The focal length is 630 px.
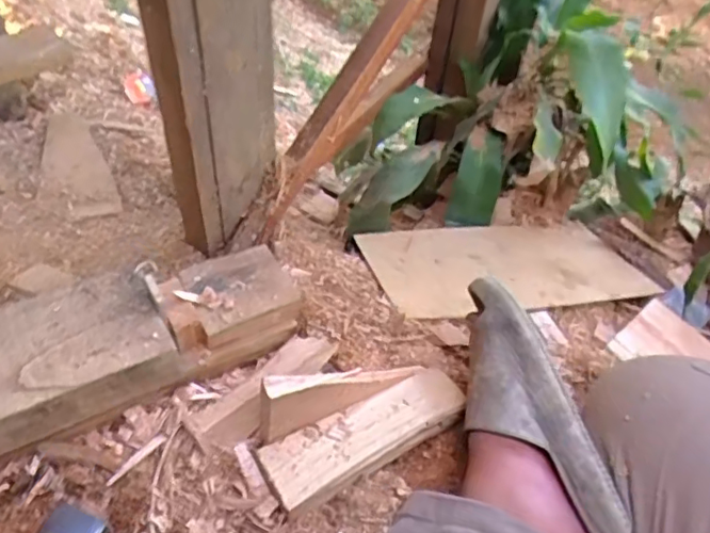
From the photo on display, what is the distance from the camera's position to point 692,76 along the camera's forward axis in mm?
2407

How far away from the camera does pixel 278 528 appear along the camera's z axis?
555mm

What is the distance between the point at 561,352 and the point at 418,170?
407mm

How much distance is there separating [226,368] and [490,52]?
74.0cm

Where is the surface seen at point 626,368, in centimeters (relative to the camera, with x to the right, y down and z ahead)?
(26.8, 10.1, 62.6)

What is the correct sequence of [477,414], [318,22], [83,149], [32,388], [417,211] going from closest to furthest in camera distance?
[32,388], [477,414], [83,149], [417,211], [318,22]

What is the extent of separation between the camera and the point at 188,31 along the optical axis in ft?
1.768

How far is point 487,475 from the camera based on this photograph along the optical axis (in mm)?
576

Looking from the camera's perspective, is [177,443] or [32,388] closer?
[32,388]

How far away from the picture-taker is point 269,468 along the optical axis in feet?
1.890

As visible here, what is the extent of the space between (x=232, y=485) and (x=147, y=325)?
0.168 metres

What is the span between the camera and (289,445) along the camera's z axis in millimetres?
594

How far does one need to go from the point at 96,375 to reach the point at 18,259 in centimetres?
32.7

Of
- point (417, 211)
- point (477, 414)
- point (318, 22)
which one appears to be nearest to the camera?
point (477, 414)

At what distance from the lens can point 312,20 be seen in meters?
2.743

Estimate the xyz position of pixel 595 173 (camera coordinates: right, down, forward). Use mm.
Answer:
(449, -174, 1181)

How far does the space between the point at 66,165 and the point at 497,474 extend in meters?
0.770

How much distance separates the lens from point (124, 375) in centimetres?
57.2

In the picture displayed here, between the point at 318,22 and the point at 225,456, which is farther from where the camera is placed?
the point at 318,22

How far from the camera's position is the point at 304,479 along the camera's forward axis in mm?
573

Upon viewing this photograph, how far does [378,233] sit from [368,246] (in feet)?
0.108

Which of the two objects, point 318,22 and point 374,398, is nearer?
point 374,398

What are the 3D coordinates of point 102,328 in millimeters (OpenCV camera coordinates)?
(-234, 58, 588)
